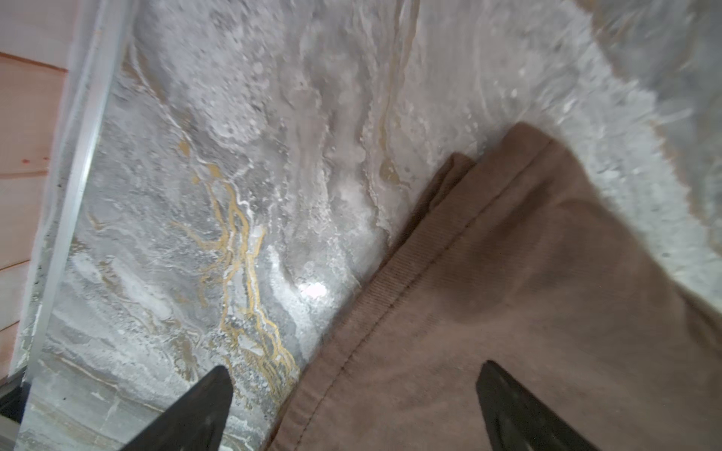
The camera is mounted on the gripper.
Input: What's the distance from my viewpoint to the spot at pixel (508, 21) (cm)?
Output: 9.1 cm or so.
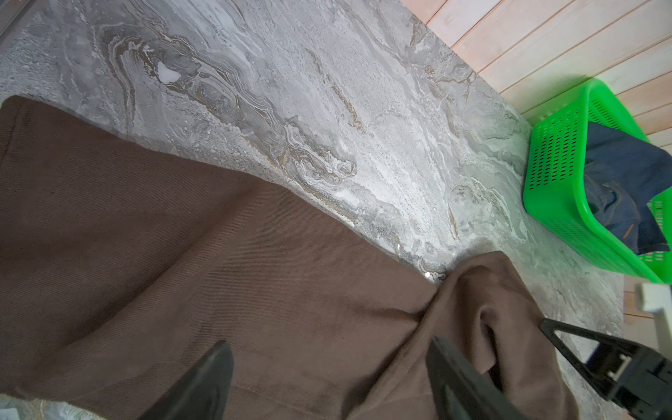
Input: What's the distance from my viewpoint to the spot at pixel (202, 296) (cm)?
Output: 22.5 cm or so.
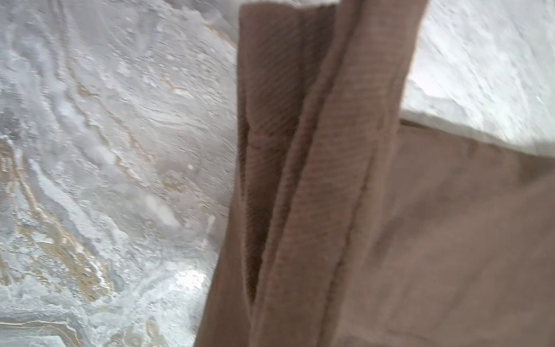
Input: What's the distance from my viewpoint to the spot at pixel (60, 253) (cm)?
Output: 21.8 cm or so.
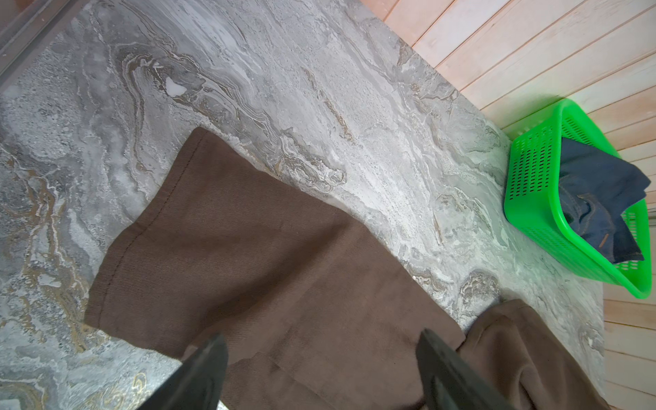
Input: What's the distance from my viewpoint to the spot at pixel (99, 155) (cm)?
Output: 21.5 cm or so.
